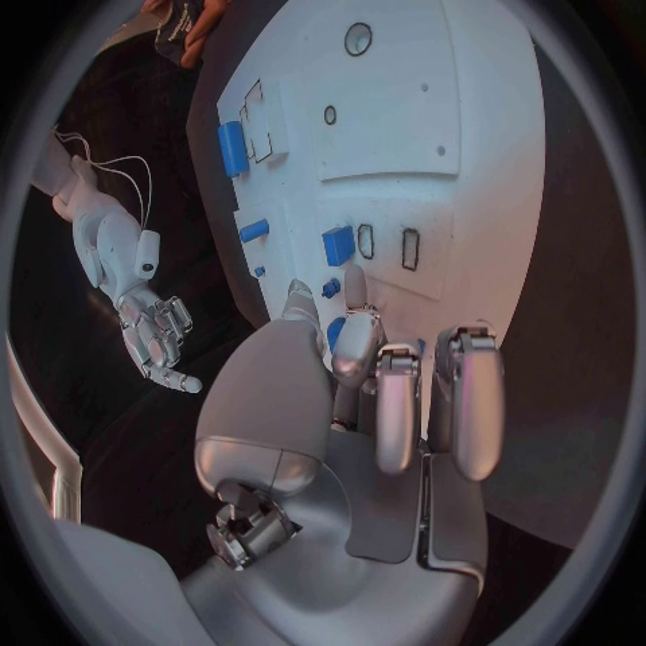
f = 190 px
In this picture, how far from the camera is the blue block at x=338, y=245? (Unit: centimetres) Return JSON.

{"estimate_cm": 13.6}

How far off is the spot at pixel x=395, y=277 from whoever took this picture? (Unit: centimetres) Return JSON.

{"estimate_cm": 13.8}

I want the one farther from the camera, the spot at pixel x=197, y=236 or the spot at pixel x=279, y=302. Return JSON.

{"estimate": "spot at pixel x=197, y=236"}

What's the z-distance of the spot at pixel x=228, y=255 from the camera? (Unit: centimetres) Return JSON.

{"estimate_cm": 44.6}

